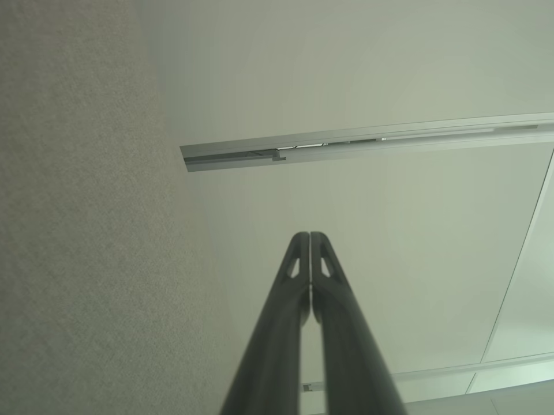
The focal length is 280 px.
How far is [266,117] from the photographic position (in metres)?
0.70

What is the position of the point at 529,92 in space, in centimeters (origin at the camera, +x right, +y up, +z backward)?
(65.0, 30.2, -64.2)

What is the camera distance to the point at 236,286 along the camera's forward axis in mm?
936

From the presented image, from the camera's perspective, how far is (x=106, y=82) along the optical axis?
0.26m

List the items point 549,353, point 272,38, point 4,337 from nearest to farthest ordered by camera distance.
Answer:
point 4,337 → point 272,38 → point 549,353

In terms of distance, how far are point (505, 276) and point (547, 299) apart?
0.28 meters

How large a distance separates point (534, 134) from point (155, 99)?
922 mm

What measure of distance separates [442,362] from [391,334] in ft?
1.12

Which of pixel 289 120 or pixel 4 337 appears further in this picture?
pixel 289 120

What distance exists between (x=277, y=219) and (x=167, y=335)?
0.55 meters

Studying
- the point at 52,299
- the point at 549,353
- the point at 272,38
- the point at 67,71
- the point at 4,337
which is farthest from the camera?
the point at 549,353

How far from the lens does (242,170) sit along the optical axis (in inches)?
30.35

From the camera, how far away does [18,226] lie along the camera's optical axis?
0.16 meters

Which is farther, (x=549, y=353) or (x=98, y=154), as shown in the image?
(x=549, y=353)

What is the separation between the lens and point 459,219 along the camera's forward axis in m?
0.81

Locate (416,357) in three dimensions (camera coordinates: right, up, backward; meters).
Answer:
(0.591, -0.640, -1.093)

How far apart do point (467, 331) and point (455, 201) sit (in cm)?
62.6

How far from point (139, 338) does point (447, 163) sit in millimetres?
809

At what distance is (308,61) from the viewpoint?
2.097 feet

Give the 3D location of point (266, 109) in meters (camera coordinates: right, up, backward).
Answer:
(-0.021, 0.234, -0.689)

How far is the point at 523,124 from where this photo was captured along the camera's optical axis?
68.0 centimetres

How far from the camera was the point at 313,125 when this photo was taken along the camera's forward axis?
2.304 feet

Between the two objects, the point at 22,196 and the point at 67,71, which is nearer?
the point at 22,196
